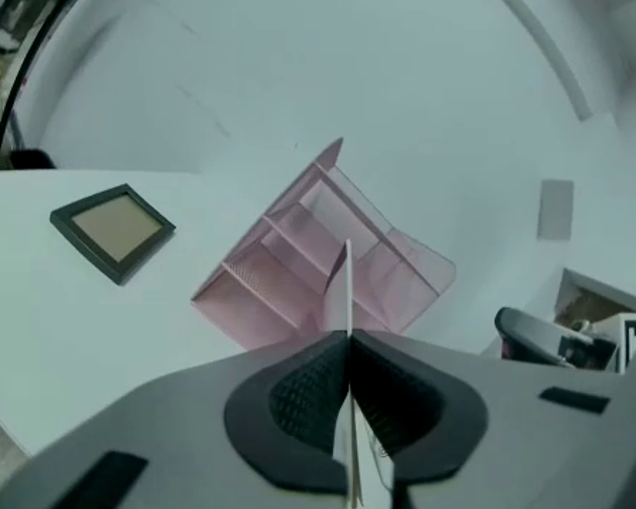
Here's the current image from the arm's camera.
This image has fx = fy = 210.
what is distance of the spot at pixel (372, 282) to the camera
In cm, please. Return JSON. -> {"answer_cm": 42.4}
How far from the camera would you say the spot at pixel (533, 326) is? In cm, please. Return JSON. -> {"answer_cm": 14.2}
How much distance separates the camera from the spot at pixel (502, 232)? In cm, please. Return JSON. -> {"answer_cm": 58.8}
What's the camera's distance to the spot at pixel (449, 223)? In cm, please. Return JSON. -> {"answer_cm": 58.5}
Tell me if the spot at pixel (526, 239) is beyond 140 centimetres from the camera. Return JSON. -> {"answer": false}
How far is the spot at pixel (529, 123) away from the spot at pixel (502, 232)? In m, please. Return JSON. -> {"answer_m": 0.430}
